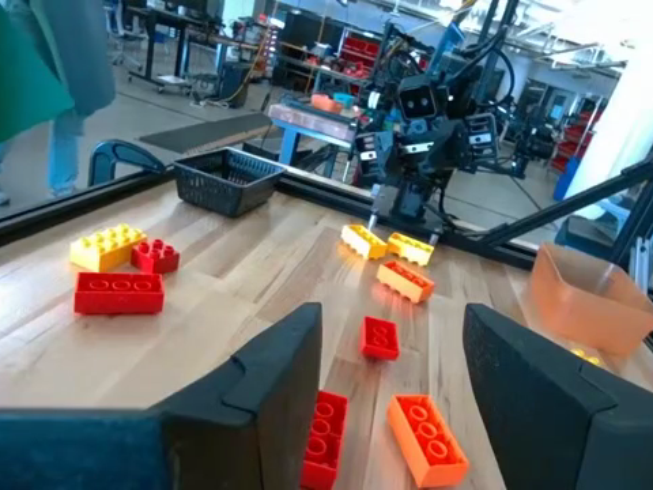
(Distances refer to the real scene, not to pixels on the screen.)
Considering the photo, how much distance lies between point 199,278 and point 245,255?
8.4cm

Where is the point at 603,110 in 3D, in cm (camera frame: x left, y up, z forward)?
(-250.2, 121.3, 377.7)

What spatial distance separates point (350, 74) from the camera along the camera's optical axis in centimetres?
394.0

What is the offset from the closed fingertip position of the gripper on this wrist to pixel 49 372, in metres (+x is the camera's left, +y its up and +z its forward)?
(0.203, -0.065, 0.199)

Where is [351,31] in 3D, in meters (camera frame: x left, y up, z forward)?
(-0.230, 1.881, 3.891)

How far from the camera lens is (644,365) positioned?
518mm

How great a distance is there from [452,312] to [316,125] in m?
1.283

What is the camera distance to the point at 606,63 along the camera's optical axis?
360.3 centimetres

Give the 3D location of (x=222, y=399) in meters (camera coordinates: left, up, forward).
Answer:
(0.014, -0.021, 0.062)

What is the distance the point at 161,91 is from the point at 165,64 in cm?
32.3

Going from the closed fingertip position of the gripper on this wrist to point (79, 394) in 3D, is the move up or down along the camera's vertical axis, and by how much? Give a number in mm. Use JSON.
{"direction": "down", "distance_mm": 77}

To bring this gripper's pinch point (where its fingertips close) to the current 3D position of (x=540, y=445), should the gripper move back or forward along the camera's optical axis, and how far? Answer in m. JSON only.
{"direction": "back", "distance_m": 0.038}

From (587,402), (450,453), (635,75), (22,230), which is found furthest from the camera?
(635,75)

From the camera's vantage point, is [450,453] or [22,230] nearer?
[450,453]

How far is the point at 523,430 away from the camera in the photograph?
0.076 metres

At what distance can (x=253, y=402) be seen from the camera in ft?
0.201

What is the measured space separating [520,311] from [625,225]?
292mm

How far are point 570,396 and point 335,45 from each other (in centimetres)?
433.3

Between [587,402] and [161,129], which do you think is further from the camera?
[161,129]

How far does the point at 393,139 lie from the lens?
65.3 centimetres

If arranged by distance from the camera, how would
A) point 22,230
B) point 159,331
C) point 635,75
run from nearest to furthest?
point 159,331
point 22,230
point 635,75

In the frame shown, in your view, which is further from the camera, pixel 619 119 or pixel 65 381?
pixel 619 119

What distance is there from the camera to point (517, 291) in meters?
0.642

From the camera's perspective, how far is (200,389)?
0.065 meters

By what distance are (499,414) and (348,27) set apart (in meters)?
4.280

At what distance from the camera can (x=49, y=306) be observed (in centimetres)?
36.8

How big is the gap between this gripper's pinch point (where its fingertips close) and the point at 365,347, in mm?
292
